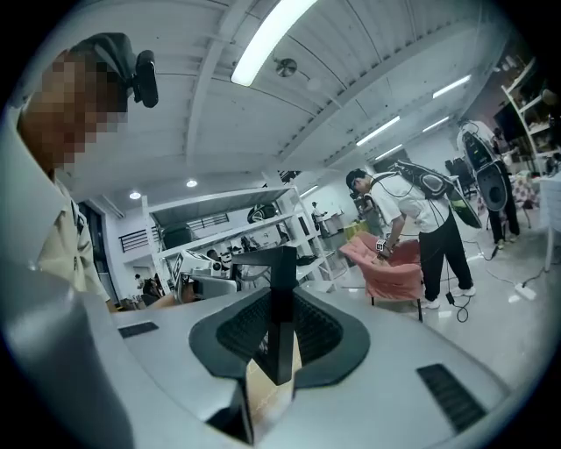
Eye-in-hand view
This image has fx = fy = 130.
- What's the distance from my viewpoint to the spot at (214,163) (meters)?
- 2.084 meters
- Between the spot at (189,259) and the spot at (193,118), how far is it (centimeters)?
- 167.7 centimeters
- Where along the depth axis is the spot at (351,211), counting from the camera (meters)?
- 4.939 meters
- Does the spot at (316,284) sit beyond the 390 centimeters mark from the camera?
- no
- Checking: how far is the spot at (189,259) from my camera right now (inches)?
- 9.2 inches
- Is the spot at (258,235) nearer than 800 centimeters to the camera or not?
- yes
